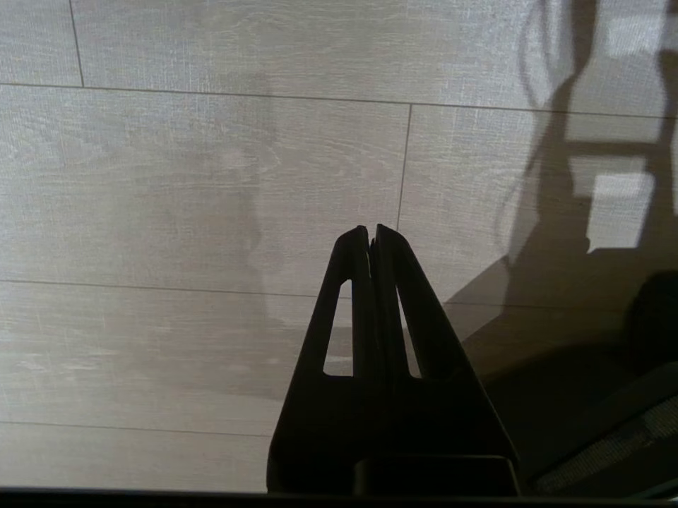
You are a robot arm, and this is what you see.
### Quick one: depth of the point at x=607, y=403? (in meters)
It's roughly 0.322m from the lens.

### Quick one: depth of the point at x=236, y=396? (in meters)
It's roughly 0.531m from the lens.

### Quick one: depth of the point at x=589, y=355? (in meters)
It's roughly 0.482m from the lens.

